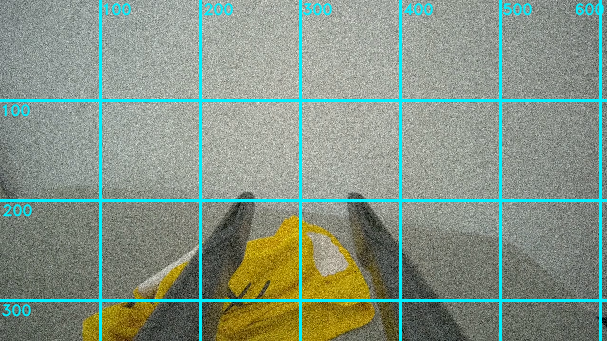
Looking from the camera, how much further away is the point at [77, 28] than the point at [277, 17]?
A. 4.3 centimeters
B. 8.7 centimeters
B
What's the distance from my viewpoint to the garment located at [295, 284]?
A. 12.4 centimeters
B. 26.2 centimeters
B
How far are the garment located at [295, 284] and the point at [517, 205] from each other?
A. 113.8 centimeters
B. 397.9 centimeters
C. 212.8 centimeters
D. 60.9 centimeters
D
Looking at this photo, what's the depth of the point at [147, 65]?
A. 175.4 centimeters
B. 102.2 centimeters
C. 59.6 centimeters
C
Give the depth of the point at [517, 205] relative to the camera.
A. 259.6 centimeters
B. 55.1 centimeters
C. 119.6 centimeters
B
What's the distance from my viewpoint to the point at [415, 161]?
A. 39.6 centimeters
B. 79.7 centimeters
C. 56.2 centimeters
C
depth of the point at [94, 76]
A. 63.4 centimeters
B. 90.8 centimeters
A
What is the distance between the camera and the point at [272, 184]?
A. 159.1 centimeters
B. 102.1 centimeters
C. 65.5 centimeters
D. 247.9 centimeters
C
